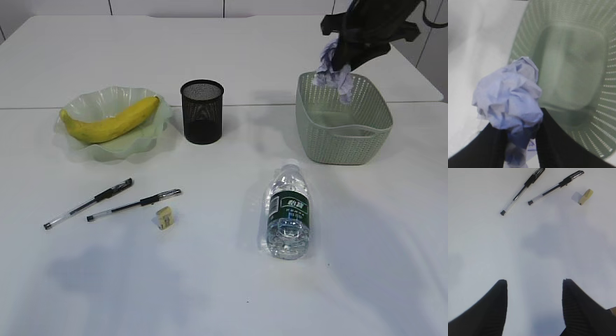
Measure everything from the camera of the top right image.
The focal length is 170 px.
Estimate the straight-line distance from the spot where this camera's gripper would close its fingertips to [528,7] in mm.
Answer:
152

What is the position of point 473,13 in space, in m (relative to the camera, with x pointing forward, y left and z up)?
(0.317, 0.111, 0.134)

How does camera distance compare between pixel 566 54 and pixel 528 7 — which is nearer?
pixel 528 7

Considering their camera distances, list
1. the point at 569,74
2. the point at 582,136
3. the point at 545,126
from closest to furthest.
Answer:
the point at 545,126 → the point at 582,136 → the point at 569,74

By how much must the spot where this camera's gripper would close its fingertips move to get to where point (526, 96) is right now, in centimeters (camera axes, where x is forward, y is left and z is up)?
(-2.7, -0.5, 1.4)

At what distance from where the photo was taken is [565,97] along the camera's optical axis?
11.67 inches

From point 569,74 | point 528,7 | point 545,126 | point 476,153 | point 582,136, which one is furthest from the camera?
point 569,74

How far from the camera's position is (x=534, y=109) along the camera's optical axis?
9.5 centimetres

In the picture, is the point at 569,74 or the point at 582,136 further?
the point at 569,74

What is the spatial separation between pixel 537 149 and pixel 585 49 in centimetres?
22.7

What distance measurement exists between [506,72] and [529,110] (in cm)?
2.7

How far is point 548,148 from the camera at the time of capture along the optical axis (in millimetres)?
78

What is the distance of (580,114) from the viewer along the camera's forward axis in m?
0.295

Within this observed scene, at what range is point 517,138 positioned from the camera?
0.096 metres

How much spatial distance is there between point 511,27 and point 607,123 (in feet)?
0.720

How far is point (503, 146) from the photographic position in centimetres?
9.7

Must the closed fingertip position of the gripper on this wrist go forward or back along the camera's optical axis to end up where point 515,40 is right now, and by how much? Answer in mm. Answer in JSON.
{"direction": "forward", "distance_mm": 93}

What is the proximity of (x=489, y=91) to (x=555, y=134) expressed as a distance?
4.1 centimetres

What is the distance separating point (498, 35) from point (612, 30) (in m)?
0.190

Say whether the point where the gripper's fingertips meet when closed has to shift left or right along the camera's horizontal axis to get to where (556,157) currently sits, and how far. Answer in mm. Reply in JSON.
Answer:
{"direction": "right", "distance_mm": 17}

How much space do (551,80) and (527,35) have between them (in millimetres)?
90

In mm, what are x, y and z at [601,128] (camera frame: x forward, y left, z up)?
(252, -97, -62)

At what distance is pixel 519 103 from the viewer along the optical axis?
0.092 metres

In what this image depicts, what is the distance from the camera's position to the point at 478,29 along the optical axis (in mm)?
315

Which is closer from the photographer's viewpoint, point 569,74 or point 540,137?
point 540,137

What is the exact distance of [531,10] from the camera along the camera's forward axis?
0.230 m

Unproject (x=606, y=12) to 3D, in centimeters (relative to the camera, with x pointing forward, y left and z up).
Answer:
(25.0, -10.5, 10.2)
